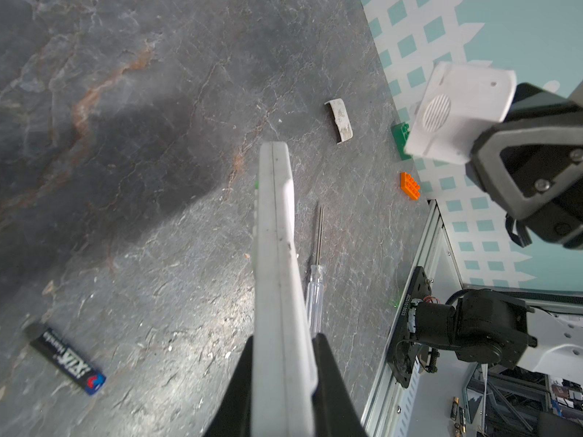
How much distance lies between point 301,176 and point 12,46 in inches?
9.24

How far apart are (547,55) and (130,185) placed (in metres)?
0.62

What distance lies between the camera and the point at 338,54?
0.37 m

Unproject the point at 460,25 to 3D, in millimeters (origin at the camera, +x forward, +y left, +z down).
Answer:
(432, -300, -321)

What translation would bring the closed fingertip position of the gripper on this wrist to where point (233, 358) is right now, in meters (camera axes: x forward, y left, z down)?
(0.109, 0.045, 0.060)

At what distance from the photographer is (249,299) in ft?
0.73

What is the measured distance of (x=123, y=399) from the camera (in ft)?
0.49

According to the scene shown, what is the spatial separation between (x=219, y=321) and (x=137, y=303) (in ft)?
0.21

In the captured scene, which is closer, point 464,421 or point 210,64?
point 210,64

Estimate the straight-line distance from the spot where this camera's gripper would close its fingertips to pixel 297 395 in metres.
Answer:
0.04

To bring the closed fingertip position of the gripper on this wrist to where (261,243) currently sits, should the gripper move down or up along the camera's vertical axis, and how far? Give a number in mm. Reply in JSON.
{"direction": "up", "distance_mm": 40}

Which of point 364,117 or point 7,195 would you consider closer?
point 7,195

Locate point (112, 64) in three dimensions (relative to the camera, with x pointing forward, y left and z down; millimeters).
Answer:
(162, 124, -99)

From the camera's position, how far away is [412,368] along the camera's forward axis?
411mm

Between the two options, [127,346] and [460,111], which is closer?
[460,111]

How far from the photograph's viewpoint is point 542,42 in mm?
393

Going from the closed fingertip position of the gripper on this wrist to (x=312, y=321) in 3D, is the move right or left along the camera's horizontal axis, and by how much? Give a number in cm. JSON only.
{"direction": "right", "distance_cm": 2.6}

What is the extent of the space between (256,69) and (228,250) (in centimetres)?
17.9

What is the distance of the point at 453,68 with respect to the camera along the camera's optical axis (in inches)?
4.97

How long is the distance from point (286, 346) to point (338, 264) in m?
0.27

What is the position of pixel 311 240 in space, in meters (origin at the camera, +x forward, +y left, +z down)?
(0.289, -0.023, 0.024)

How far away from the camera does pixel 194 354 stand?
182 millimetres

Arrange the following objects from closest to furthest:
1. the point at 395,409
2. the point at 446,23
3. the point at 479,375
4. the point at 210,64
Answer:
1. the point at 210,64
2. the point at 395,409
3. the point at 446,23
4. the point at 479,375

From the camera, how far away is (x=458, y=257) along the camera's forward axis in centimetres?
68.7

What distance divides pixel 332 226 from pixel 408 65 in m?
0.41

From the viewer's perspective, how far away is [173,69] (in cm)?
19.1

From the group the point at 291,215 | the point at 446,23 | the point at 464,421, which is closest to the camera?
the point at 291,215
